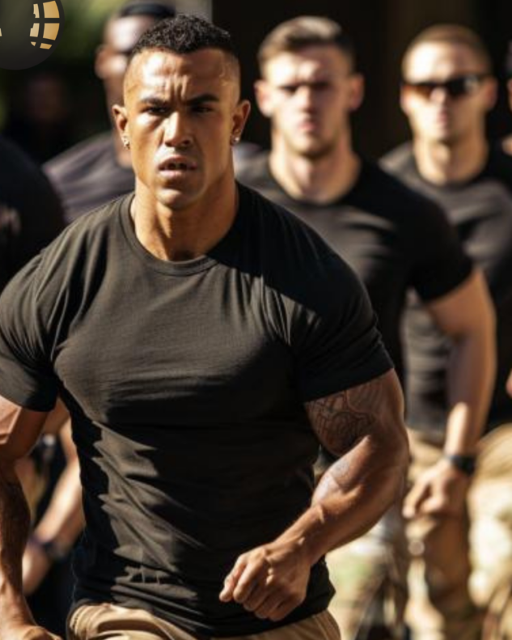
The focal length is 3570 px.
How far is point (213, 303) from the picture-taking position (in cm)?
694

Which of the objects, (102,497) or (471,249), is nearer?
(102,497)

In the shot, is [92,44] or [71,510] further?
[92,44]

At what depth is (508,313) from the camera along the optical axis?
37.5ft

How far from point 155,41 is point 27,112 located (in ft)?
38.2

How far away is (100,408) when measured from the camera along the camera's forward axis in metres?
7.00

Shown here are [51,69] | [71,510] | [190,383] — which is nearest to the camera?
[190,383]

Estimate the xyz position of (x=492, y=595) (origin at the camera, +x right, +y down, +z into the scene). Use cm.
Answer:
(72, 83, 1078)

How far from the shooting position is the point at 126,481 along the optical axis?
23.2ft

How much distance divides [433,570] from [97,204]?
1.60 m

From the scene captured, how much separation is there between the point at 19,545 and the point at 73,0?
15921mm

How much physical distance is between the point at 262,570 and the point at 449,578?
4.46m

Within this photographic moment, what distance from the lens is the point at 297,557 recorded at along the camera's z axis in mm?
6653

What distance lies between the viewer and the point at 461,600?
10945 mm

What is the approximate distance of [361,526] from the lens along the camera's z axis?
22.7 ft

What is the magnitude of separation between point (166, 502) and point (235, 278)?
1.52 ft

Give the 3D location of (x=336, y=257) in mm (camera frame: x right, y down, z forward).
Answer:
(158, -123, 7063)

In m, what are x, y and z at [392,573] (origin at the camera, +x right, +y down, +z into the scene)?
(0.38, 0.70, 9.86)

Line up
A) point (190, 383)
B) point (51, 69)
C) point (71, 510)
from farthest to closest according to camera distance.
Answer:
point (51, 69) > point (71, 510) > point (190, 383)

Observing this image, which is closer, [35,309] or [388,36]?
[35,309]

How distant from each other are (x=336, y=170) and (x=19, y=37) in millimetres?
2356

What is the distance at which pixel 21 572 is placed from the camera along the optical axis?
22.9ft

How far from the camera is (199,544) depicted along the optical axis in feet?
23.1
